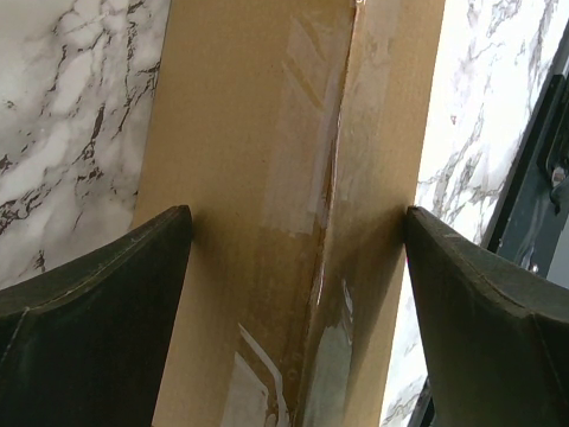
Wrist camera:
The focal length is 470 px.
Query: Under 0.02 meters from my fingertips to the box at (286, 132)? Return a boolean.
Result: False
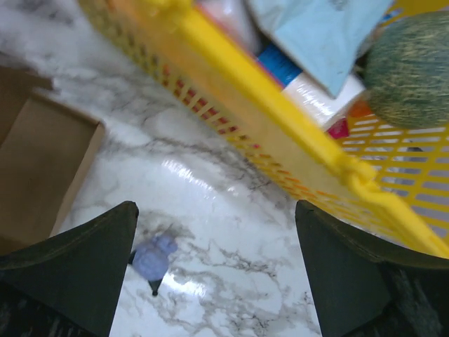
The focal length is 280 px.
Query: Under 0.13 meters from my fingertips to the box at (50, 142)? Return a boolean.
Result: False
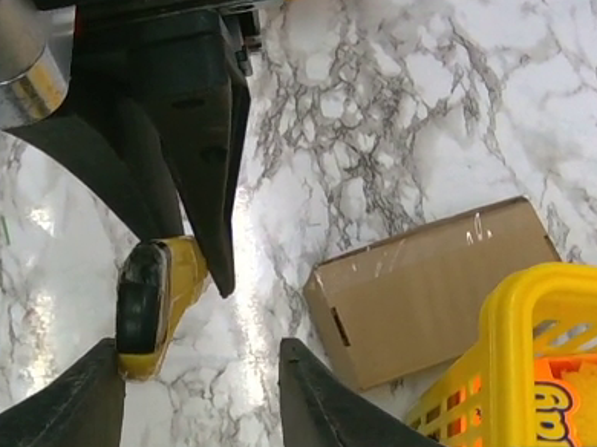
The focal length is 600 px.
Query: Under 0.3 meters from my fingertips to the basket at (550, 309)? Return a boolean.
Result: True
